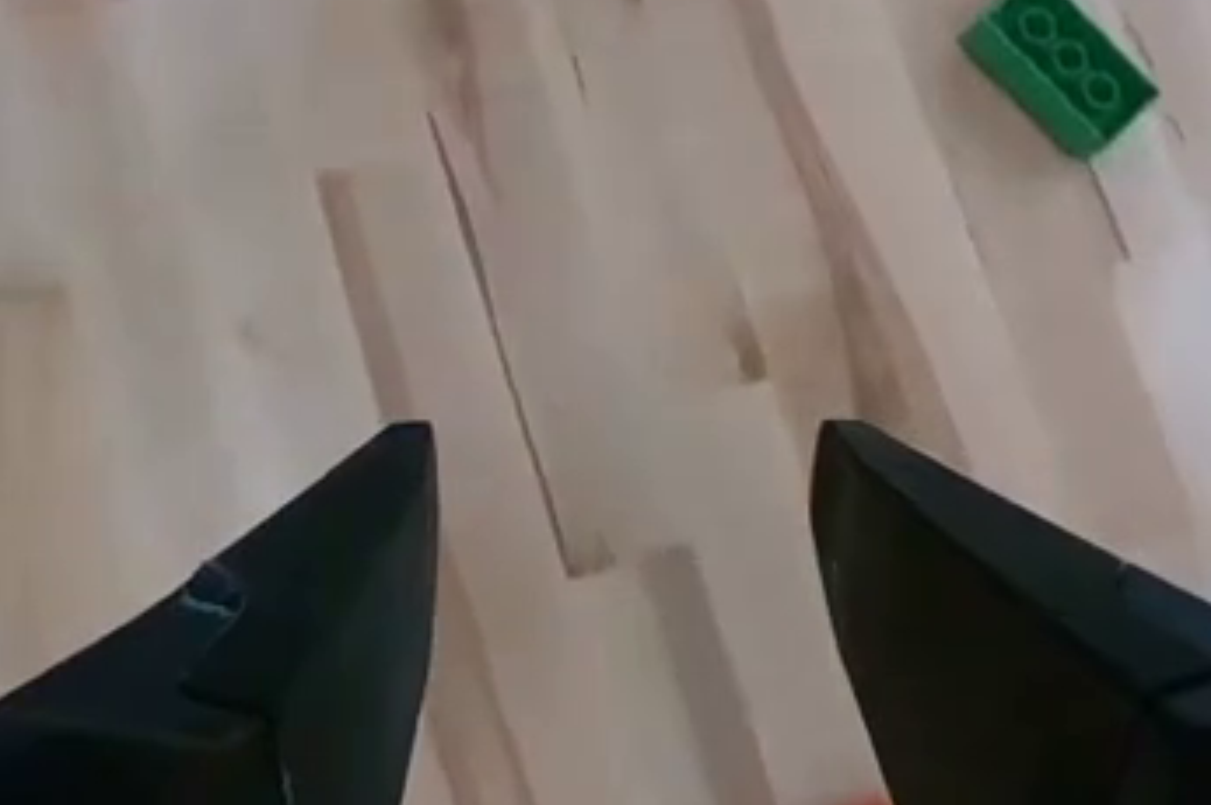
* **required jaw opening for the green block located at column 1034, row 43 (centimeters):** 3.8
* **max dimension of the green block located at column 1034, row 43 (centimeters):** 6.4
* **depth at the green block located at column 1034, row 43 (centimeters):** 40.6
